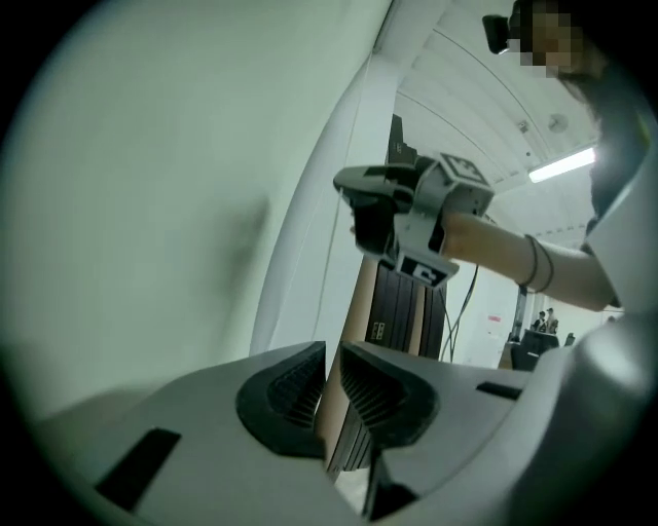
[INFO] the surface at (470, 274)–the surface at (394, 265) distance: 2523 millimeters
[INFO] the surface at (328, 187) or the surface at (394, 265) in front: the surface at (394, 265)
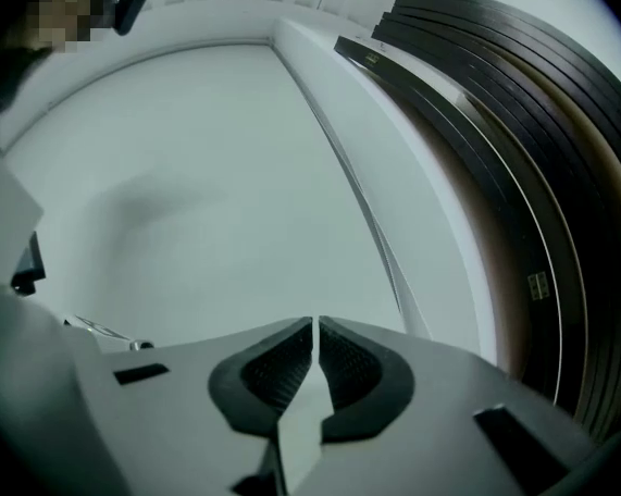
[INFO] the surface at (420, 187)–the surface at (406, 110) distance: 209 millimeters
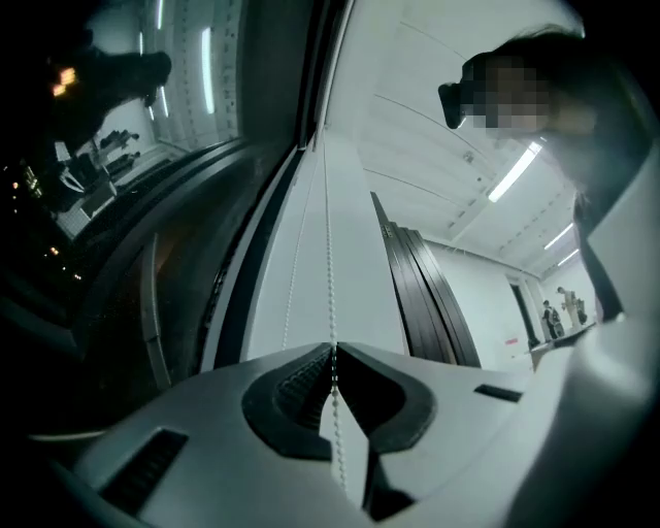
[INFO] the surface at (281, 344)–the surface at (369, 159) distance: 1794 millimeters
